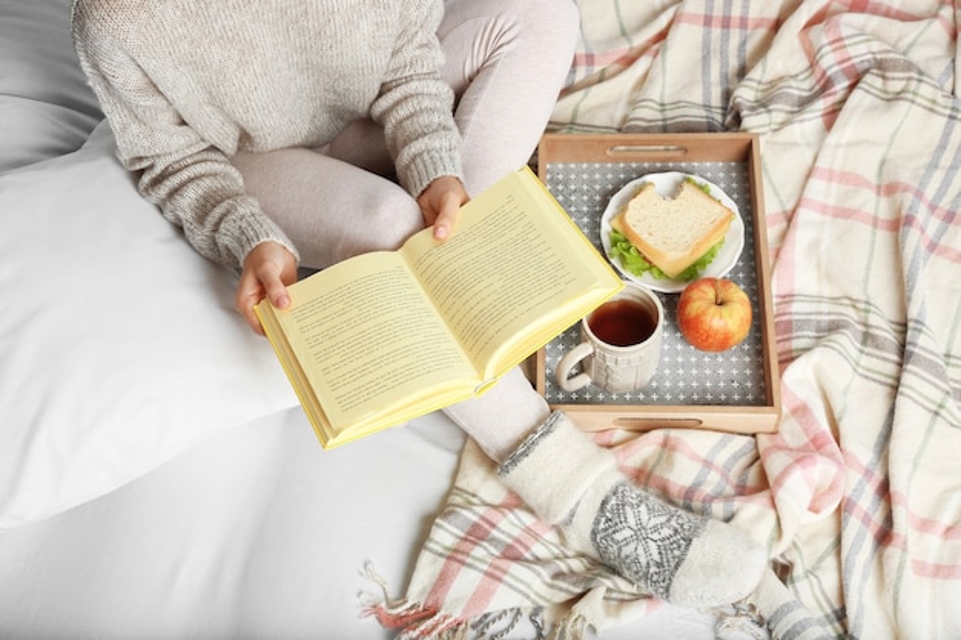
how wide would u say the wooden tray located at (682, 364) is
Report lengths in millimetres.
About 262 millimetres

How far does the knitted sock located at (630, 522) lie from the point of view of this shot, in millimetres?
About 1279 millimetres

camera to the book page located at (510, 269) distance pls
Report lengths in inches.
About 47.0 inches

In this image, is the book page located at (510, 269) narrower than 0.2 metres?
Yes

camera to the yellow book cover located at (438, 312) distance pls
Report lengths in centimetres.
About 119.5 centimetres

